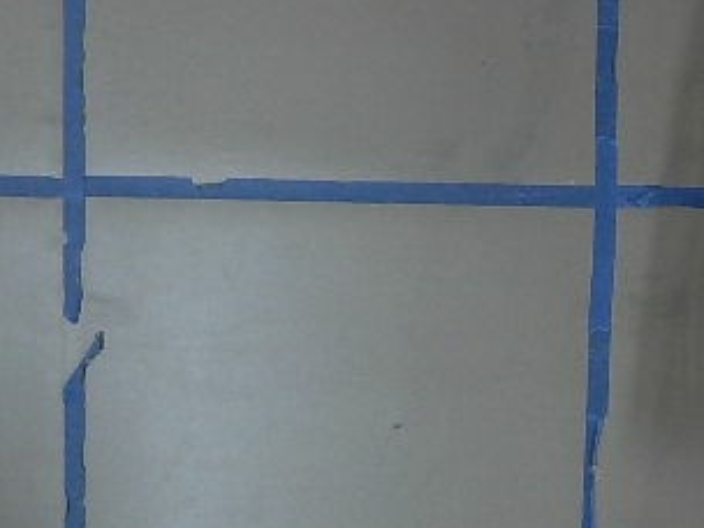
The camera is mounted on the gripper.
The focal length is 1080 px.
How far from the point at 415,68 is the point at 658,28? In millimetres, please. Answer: 110 mm
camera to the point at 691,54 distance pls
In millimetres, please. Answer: 458 mm
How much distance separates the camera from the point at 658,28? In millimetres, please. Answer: 459 mm
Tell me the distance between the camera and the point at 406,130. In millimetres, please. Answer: 482 mm
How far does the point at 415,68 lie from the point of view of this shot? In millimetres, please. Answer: 478 mm
